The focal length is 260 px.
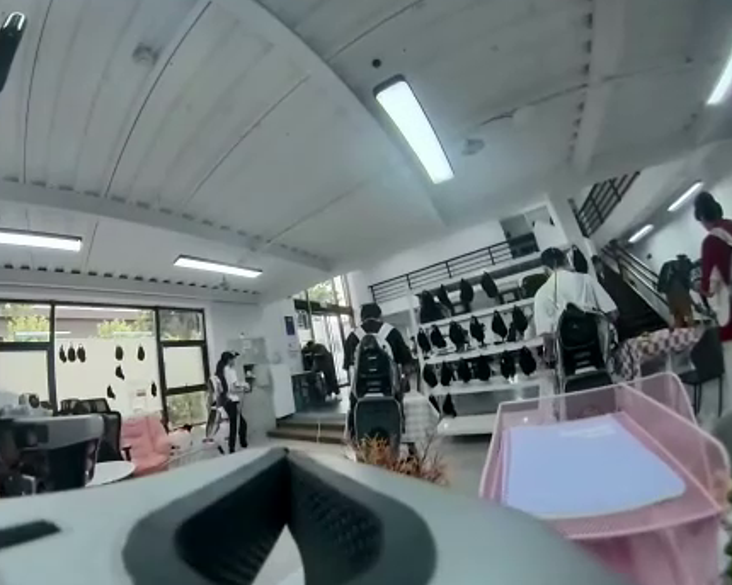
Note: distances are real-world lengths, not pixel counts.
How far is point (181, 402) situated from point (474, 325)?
4.481 meters

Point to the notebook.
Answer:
[589, 470]

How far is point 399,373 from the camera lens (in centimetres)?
173.4

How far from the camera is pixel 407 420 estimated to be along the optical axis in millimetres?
2085

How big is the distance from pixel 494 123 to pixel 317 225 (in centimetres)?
215.6

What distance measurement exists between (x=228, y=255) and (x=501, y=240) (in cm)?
815.1

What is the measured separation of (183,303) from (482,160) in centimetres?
487.0

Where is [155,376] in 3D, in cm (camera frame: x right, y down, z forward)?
(-330.9, 130.8, 306.4)

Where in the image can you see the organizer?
[680, 531]

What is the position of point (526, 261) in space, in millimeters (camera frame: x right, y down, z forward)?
(1759, -367, 2782)

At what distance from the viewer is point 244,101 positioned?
1.364 m

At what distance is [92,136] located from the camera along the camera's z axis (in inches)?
38.64

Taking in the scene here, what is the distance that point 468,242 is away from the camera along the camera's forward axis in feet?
27.938

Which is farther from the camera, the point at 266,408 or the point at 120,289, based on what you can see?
the point at 266,408

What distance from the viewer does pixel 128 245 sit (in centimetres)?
218.2

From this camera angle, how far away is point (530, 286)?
2724 millimetres

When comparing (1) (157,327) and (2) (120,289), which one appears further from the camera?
(1) (157,327)

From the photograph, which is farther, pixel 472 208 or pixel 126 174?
pixel 472 208

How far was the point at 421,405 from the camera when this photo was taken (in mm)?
2089
